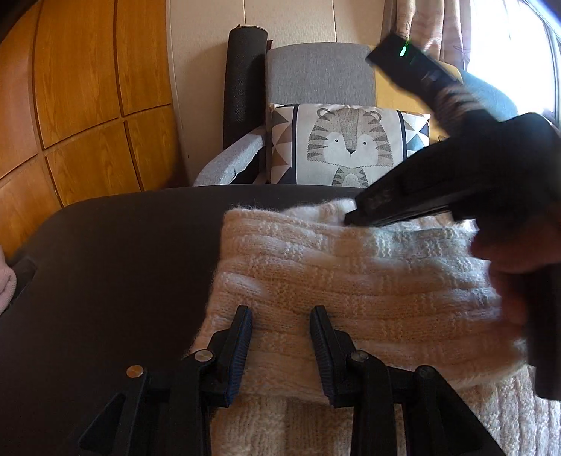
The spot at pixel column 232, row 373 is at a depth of 6.8 centimeters.
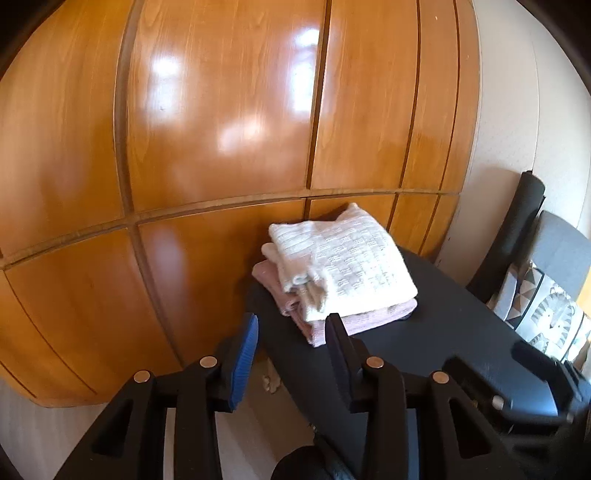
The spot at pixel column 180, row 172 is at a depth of 33.9 centimeters.
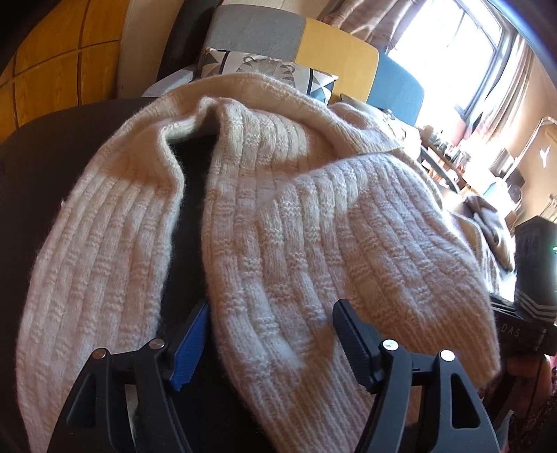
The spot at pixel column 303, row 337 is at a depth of 10.4 centimeters.
